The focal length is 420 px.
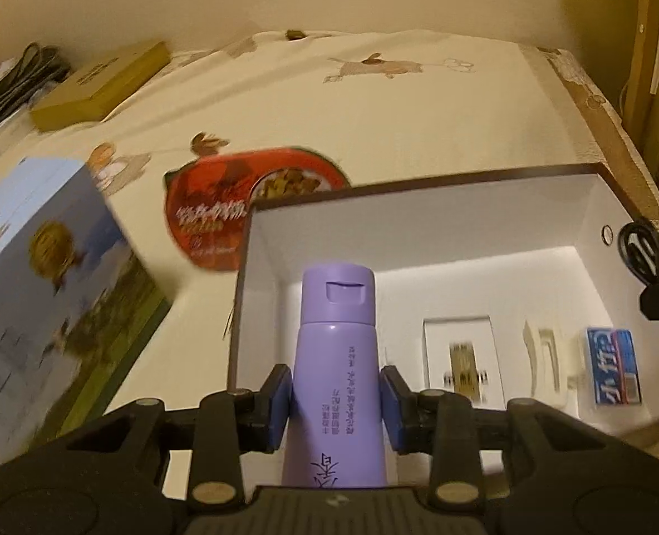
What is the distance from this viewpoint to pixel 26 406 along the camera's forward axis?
0.274 metres

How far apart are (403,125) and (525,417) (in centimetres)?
62.1

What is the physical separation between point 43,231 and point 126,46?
3.660 ft

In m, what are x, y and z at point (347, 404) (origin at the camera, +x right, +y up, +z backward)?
(0.006, -0.044, -0.130)

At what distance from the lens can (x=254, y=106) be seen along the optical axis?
752 mm

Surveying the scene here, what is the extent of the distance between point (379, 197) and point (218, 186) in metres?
0.172

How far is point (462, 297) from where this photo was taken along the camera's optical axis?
0.403 meters

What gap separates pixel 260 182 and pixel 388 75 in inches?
19.76

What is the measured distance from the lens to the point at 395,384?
124 millimetres

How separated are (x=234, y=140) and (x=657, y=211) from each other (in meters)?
0.668

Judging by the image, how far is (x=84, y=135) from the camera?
0.817m

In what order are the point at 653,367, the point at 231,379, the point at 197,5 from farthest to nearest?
the point at 197,5
the point at 653,367
the point at 231,379

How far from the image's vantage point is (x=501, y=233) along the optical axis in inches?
15.77

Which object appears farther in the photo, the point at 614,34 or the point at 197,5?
the point at 197,5

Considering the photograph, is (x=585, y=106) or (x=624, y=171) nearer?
(x=624, y=171)

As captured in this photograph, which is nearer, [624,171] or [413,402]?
[413,402]

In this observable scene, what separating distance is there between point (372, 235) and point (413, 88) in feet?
1.505

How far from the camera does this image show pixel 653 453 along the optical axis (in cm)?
25.9

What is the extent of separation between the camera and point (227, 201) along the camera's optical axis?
1.401 feet

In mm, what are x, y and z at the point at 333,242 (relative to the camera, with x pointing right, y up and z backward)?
(4, 24, -400)

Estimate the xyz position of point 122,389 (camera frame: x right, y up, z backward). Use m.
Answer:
(-0.218, -0.127, -0.385)

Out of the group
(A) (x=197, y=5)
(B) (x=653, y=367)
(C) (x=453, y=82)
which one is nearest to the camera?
(B) (x=653, y=367)

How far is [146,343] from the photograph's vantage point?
0.418 m
